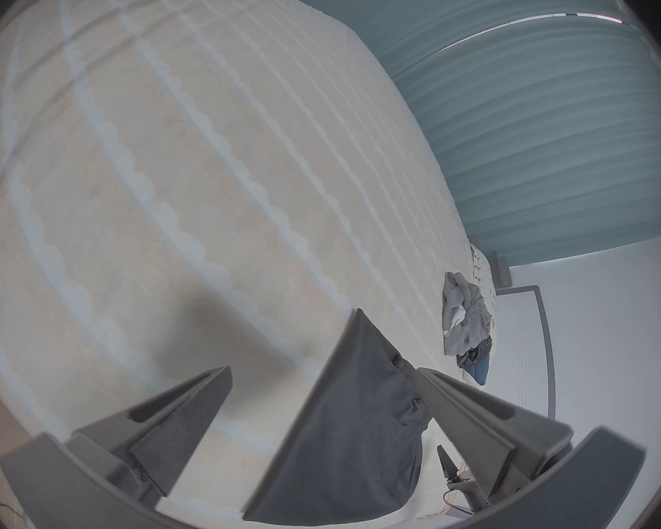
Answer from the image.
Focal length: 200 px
Could you work out the distance between the spot at pixel (319, 252) and the spot at pixel (271, 395)?
A: 341 mm
B: 90 mm
C: 219 mm
D: 140 mm
D: 140 mm

The spot at pixel (371, 311) nearer to the lens than the spot at pixel (425, 269)?
A: No
B: Yes
B: Yes

Say the depth of the spot at pixel (319, 252).
A: 54 mm
B: 208 mm
C: 106 mm
B: 208 mm

